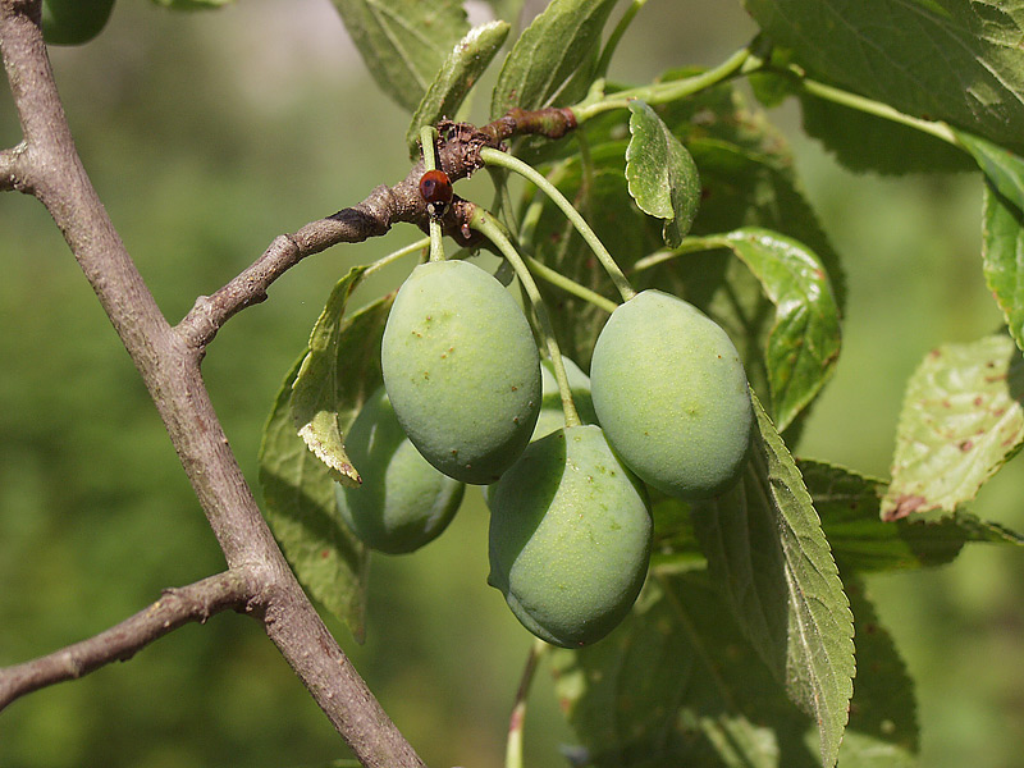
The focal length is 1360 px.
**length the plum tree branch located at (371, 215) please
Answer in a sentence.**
At full length, the plum tree branch located at (371, 215) measures close to 6.7 cm.

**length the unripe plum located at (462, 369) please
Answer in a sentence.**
At full length, the unripe plum located at (462, 369) measures close to 3.2 cm.

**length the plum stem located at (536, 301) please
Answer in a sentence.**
At full length, the plum stem located at (536, 301) measures close to 3.8 cm.

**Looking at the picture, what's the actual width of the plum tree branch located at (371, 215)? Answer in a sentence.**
A grasp on the plum tree branch located at (371, 215) requires a jaw opening of about 0.6 cm.

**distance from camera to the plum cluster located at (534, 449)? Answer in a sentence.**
The camera is separated from the plum cluster located at (534, 449) by 20.5 cm.

